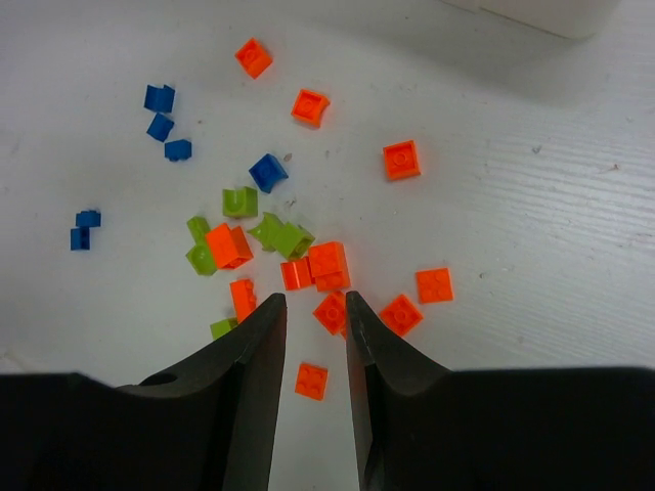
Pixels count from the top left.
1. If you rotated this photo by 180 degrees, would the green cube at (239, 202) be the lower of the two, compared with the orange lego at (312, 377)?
Yes
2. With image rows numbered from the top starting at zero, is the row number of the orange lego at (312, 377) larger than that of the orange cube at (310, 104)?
Yes
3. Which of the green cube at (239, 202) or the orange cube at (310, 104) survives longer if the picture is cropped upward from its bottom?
The orange cube
